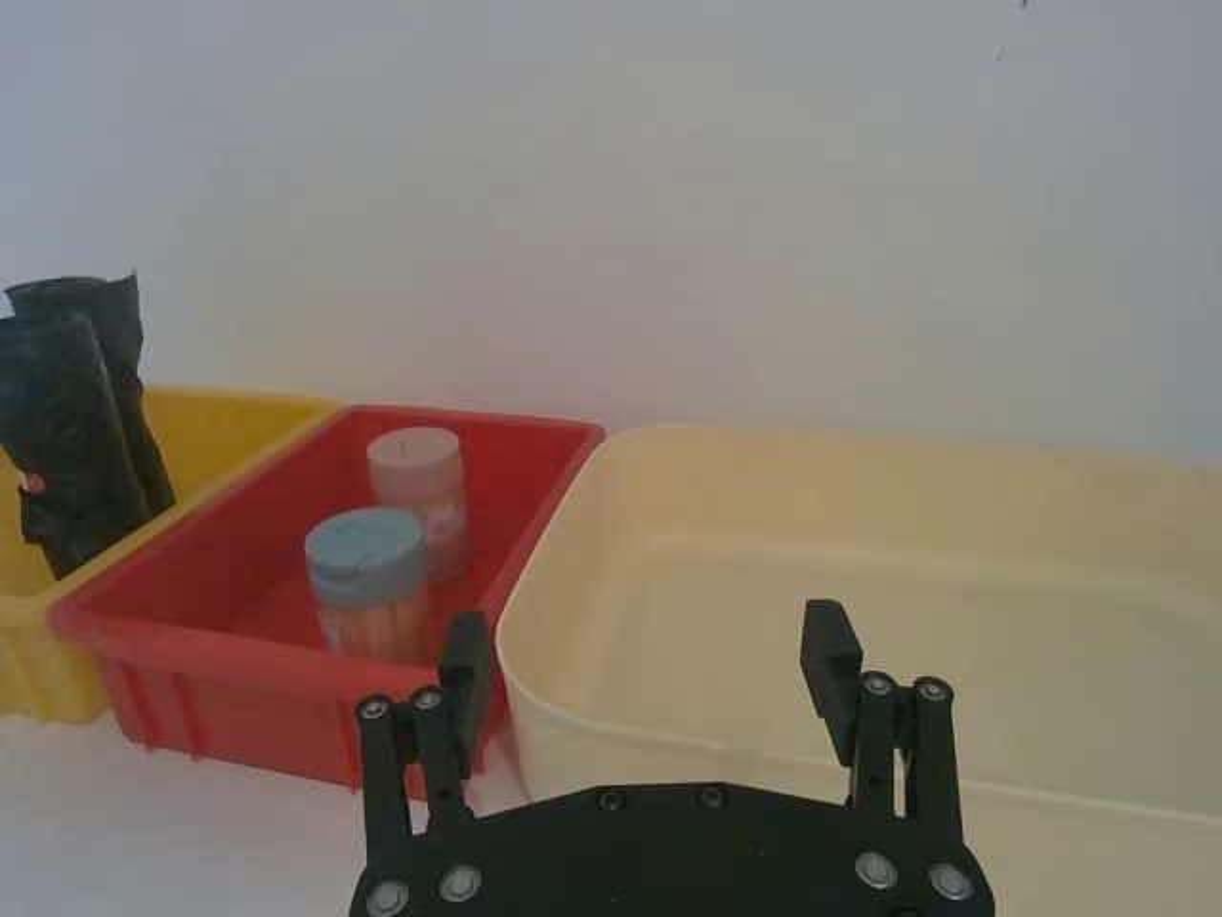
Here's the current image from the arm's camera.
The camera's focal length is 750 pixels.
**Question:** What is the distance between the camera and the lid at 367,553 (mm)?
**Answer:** roughly 307 mm

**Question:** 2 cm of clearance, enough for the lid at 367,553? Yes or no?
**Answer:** no

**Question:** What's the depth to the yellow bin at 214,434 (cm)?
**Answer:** roughly 52.6 cm

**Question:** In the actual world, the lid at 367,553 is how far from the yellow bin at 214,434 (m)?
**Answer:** roughly 0.290 m

